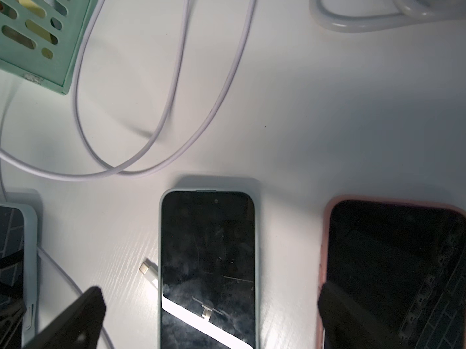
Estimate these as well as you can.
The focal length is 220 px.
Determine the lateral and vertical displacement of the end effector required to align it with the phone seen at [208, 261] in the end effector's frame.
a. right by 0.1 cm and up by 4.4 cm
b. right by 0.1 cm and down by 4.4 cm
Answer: b
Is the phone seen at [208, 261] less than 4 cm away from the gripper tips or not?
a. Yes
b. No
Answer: b
